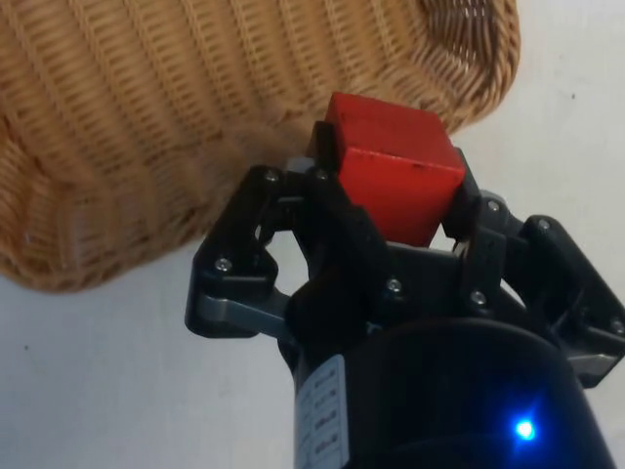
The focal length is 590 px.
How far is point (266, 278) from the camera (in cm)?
15.2
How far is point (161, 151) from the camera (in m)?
0.34
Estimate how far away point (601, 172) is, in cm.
44.7
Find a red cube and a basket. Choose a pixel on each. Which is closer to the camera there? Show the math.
Red cube: at (393, 162), depth: about 19.6 cm
Basket: at (118, 117), depth: about 33.2 cm
Comparison: 19.6 < 33.2
Closer to the camera: red cube
